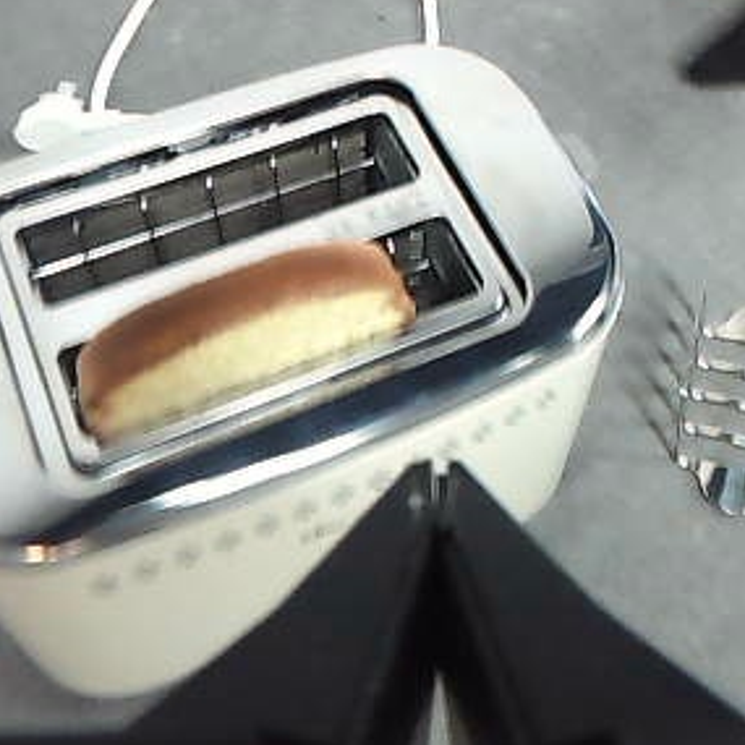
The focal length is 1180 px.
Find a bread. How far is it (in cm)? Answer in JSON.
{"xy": [226, 335], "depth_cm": 34.6}
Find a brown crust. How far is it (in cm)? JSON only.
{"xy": [330, 270], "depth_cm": 36.2}
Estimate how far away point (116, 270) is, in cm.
44.0
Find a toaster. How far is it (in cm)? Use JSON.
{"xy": [134, 552], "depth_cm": 36.2}
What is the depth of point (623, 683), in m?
0.084
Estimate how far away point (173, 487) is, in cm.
35.6
